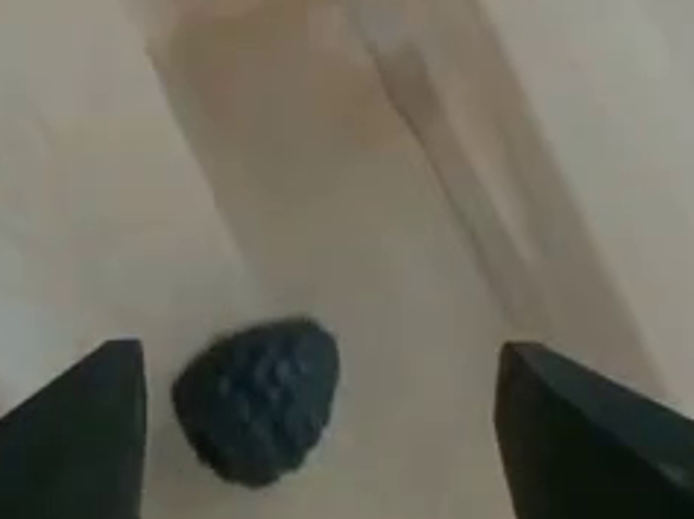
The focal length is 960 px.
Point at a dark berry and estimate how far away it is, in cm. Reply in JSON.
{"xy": [259, 400], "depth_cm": 14.2}
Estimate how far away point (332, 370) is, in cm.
14.8
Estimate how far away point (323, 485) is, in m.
0.156
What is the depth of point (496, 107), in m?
0.170
